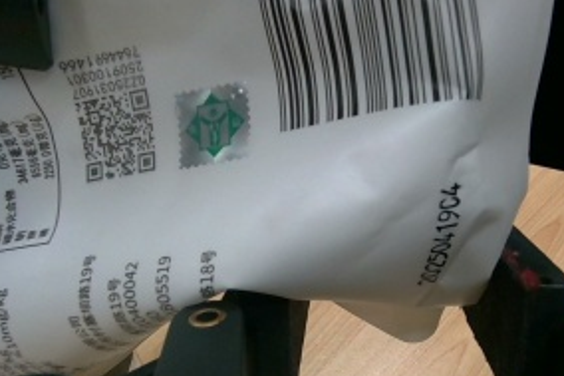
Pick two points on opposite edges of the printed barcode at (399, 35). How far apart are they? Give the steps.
Physical span ≈ 2.7 cm
Edges: (272, 57), (476, 23)
Span in pixels = √((476 − 272)² + (57 − 23)²) = 207 px
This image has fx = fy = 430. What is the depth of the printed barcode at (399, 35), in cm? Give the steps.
Depth = focal length × physical span / span in pixels = 430 × 2.7 / 207 = 5.6 cm
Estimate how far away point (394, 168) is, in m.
0.059
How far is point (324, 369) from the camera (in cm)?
21.6
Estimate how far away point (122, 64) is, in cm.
6.2
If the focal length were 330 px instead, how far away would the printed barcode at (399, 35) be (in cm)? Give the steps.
Depth = focal length × physical span / span in pixels = 330 × 2.7 / 207 = 4.3 cm
